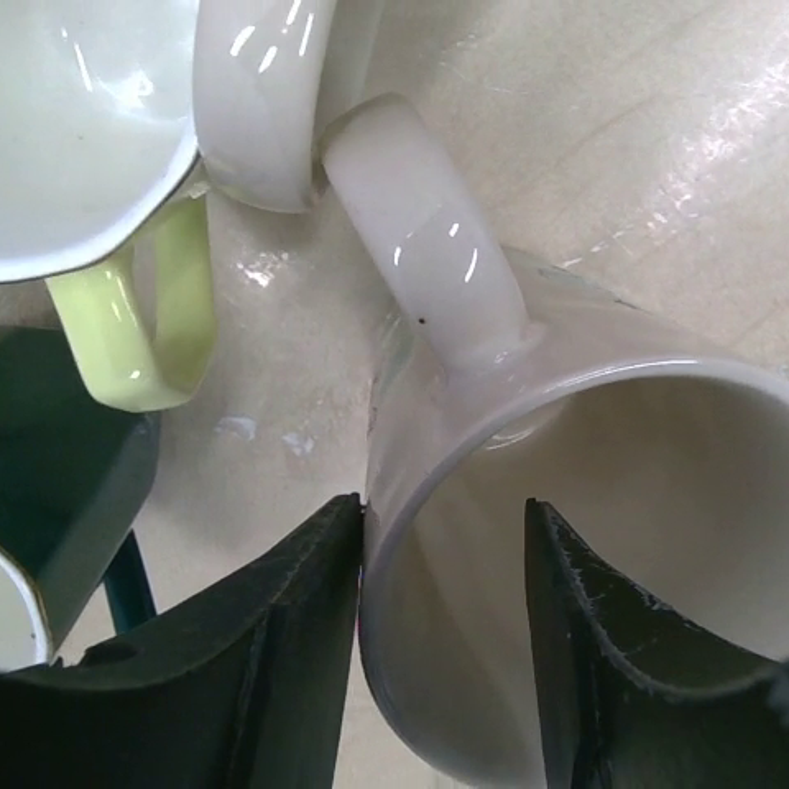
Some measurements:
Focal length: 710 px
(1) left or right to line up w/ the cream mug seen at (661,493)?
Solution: Going by the photo, right.
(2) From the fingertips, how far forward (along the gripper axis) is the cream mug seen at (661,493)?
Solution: 1.0 inches along the approach axis.
